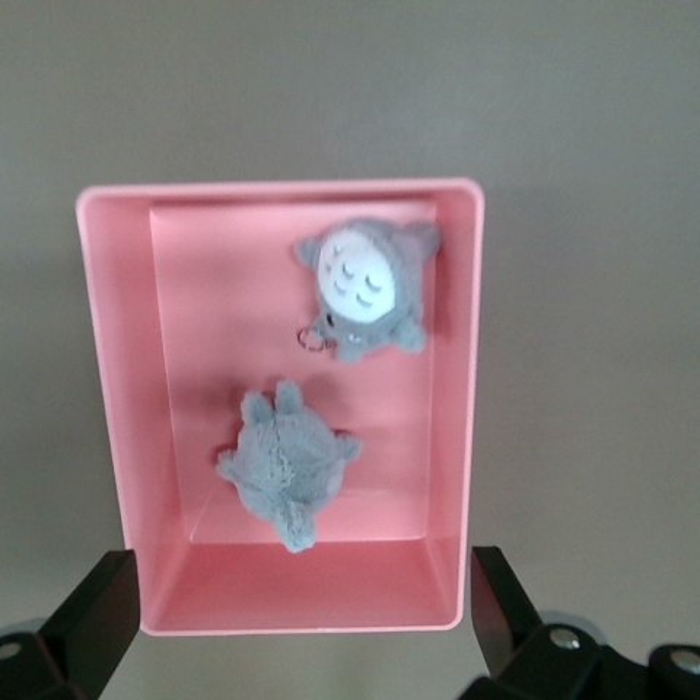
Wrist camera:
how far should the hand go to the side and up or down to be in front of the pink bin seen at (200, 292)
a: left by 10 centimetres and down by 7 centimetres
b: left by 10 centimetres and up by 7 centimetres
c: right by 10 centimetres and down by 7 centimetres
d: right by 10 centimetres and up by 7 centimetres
b
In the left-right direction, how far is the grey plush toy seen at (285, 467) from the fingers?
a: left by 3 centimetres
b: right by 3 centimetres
a
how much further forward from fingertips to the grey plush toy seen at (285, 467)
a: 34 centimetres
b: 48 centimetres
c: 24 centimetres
c
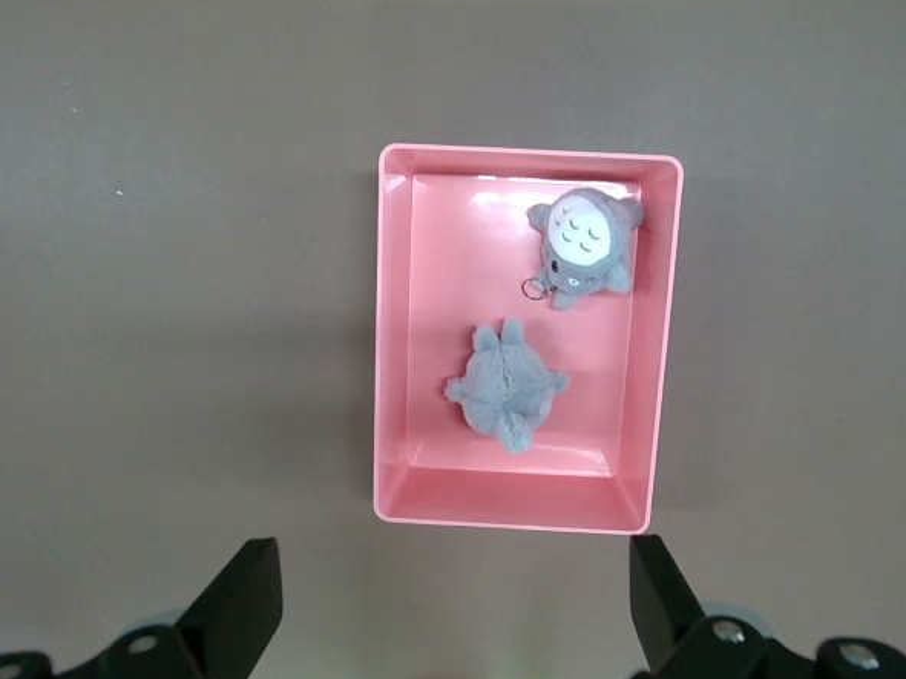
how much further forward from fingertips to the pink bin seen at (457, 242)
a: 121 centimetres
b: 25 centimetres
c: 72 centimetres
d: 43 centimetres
d
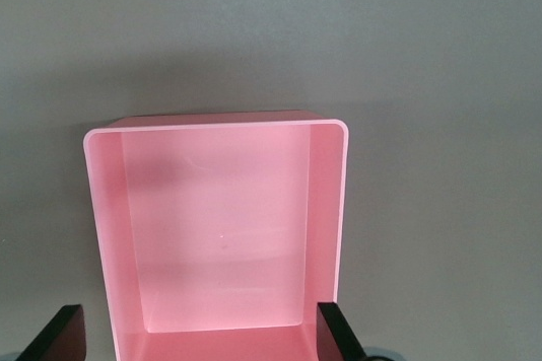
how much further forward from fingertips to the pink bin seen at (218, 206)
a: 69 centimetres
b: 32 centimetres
b
